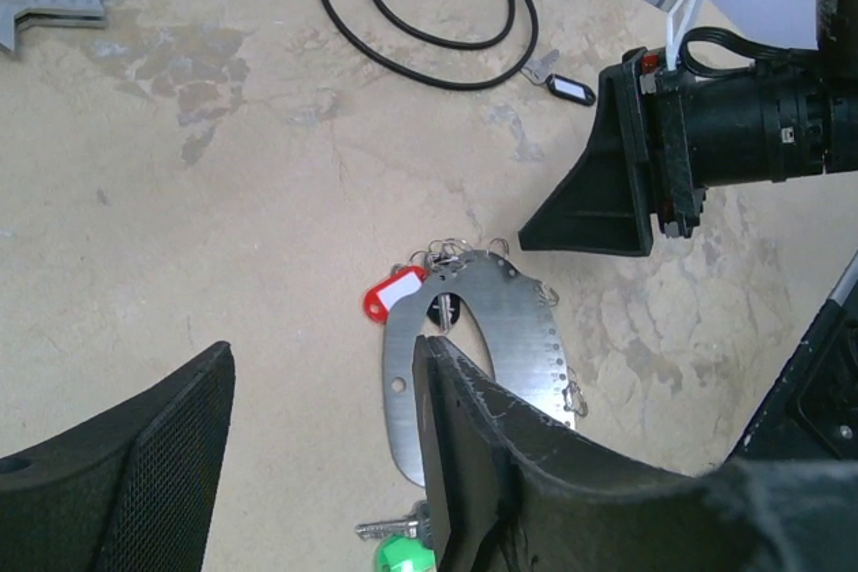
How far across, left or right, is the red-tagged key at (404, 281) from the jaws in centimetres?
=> 3.4 centimetres right
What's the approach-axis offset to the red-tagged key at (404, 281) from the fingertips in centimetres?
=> 14.8 centimetres
